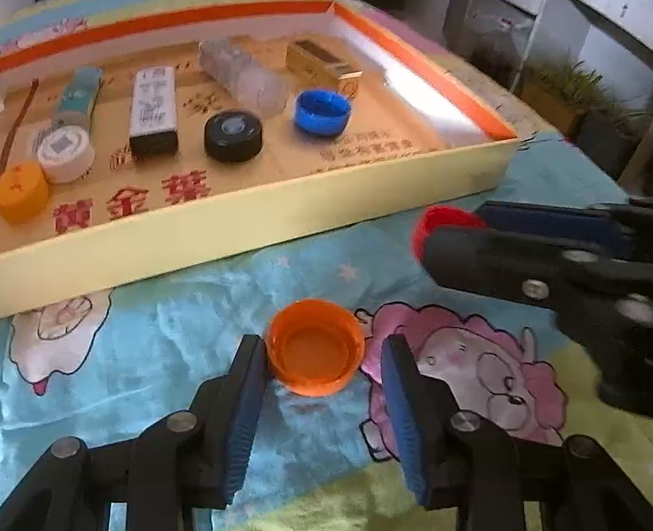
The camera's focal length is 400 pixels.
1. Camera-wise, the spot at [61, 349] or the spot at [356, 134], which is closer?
spot at [61, 349]
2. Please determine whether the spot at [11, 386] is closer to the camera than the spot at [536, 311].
yes
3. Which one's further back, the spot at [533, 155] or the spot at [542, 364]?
spot at [533, 155]
